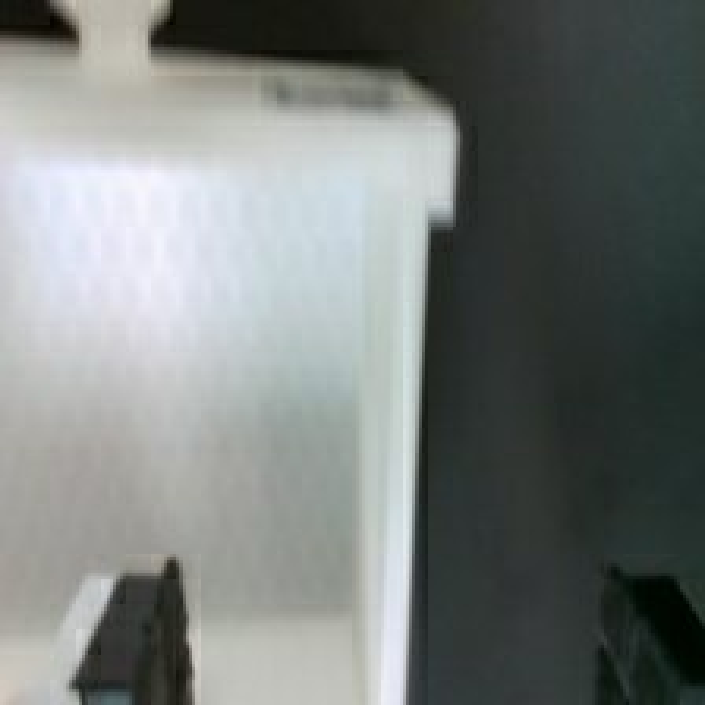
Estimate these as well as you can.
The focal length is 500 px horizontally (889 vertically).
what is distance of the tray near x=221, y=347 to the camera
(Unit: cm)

About 11.9 centimeters.

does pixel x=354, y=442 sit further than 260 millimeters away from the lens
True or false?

False.

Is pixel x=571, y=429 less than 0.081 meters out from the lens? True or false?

False.

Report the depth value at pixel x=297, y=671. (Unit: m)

About 0.134 meters.

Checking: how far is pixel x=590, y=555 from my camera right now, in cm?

About 14.7 centimeters.

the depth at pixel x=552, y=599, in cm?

About 14.9 centimeters.

